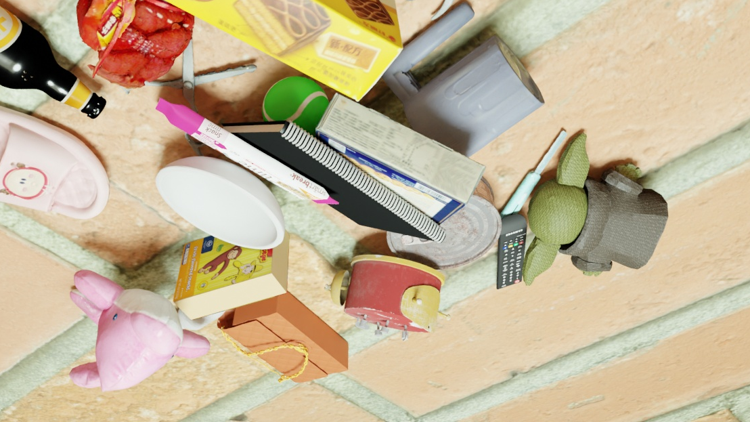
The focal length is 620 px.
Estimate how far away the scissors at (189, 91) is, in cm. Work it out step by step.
Opposite edges: (254, 64), (196, 155)
True size across the line of sight ≈ 10.7 cm
Apparent size = √((254 - 196)² + (155 - 64)²) = 108 px
Depth = focal length · true size / apparent size = 620 · 10.7 / 108 = 61.4 cm
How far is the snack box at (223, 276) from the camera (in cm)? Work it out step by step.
Opposite edges: (177, 277), (287, 276)
True size across the line of sight ≈ 13.1 cm
Apparent size = √((287 - 177)² + (277 - 276)²) = 110 px
Depth = focal length · true size / apparent size = 620 · 13.1 / 110 = 73.8 cm
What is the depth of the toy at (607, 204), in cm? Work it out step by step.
Opposite edges: (585, 134), (585, 274)
True size across the line of sight ≈ 15.7 cm
Apparent size = 274 - 134 = 140 px
Depth = focal length · true size / apparent size = 620 · 15.7 / 140 = 69.5 cm
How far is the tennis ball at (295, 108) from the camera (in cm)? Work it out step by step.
Opposite edges: (265, 94), (325, 110)
True size across the line of sight ≈ 6.0 cm
Apparent size = √((325 - 265)² + (110 - 94)²) = 62 px
Depth = focal length · true size / apparent size = 620 · 6.0 / 62 = 60.0 cm
